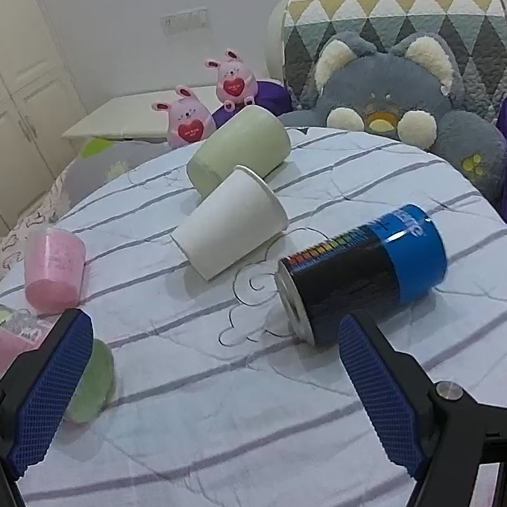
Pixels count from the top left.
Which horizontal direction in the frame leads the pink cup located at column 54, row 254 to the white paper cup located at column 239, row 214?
right

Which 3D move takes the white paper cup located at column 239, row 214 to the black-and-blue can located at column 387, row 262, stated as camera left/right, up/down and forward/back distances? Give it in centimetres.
right: 8.8 cm / down: 3.0 cm / back: 9.4 cm

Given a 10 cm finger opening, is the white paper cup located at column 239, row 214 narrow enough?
yes

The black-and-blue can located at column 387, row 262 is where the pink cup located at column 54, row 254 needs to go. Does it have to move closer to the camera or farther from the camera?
closer

